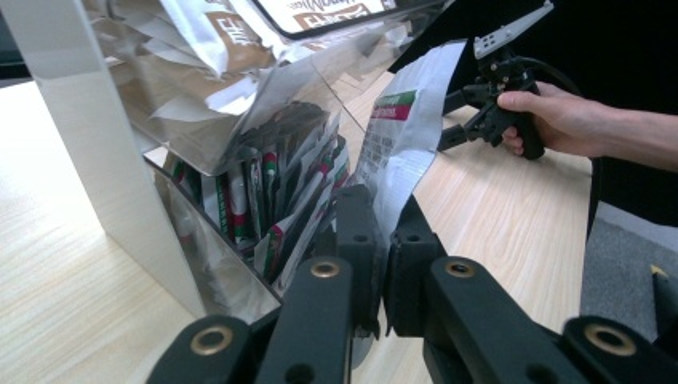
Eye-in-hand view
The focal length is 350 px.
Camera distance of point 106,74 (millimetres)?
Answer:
131 millimetres, roughly.
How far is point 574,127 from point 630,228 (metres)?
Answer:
1.50 metres or so.
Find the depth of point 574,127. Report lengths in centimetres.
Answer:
Around 37 centimetres.
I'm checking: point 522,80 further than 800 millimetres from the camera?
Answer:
Nope
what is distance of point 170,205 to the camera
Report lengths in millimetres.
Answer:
The depth is 176 millimetres.
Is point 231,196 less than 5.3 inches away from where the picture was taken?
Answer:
Nope
